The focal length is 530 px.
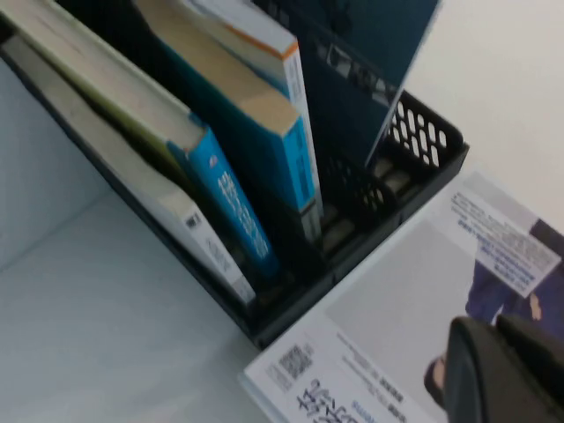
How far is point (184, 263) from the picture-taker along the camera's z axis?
0.490 m

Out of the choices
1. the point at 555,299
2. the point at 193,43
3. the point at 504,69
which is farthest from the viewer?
the point at 504,69

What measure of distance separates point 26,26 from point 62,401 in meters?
0.354

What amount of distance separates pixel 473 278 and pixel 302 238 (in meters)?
0.158

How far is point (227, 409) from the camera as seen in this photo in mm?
491

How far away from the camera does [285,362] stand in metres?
0.455

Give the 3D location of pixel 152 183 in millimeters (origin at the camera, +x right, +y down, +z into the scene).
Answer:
(-69, -19, 289)

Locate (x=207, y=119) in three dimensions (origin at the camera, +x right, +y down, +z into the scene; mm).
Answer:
(-53, -74, 395)

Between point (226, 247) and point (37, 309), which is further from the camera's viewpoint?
point (37, 309)

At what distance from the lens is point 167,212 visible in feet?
0.964

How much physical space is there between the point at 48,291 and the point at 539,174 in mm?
527

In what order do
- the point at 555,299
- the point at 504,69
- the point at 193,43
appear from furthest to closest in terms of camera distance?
the point at 504,69
the point at 555,299
the point at 193,43

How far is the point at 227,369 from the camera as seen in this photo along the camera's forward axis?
1.665ft

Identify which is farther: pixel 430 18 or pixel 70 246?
pixel 70 246

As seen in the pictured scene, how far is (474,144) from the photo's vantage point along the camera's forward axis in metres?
0.581

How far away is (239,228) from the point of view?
0.371 metres

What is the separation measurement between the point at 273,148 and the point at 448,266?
8.68 inches

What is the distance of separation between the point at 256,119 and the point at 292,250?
0.174 meters

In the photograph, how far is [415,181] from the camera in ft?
1.851

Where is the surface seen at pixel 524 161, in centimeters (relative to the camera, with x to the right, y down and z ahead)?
(25.9, -6.0, 56.5)

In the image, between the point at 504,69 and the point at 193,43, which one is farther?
the point at 504,69

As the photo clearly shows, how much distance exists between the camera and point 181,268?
561mm

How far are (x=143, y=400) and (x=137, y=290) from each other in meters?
0.111
